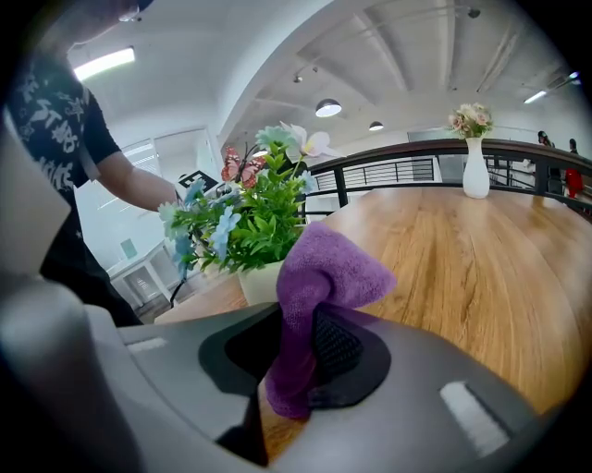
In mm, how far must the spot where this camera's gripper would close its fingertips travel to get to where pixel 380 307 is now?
99

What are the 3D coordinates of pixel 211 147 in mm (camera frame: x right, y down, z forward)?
(-1534, -1518, 2001)

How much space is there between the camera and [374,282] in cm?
9.2

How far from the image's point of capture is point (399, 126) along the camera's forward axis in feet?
12.108

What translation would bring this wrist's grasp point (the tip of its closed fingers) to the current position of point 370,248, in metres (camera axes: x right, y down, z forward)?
(0.135, -0.026, 0.123)

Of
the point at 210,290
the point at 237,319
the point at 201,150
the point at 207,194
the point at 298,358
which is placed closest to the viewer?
the point at 237,319

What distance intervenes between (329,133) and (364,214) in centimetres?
643.8

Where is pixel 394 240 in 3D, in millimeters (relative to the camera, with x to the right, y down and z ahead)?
(178, 14, 227)

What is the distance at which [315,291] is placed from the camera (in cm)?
9.4

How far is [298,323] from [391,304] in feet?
0.342

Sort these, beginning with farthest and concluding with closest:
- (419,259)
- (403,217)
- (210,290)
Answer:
(403,217)
(210,290)
(419,259)

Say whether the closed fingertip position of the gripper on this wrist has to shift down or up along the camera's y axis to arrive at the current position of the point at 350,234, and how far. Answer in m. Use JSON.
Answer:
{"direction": "up", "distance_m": 0.050}

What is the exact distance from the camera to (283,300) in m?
0.094

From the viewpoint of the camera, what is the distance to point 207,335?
45 millimetres

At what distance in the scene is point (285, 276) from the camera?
0.318ft

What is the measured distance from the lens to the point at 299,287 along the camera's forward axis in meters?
0.094

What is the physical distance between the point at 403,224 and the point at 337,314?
29.7cm

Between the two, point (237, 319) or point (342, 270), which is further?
point (342, 270)

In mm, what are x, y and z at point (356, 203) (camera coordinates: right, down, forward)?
(235, -118, 529)

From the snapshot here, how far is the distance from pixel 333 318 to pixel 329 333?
0.011m

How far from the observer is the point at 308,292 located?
0.094m

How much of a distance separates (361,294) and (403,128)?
6.497 metres

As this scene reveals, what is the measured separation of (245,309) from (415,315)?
15.2cm

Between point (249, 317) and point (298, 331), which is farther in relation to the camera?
point (298, 331)

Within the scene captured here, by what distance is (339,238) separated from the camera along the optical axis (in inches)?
3.82

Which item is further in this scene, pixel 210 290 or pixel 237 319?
pixel 210 290

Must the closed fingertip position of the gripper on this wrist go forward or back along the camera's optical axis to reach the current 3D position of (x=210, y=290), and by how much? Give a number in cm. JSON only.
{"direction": "forward", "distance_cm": 13.3}
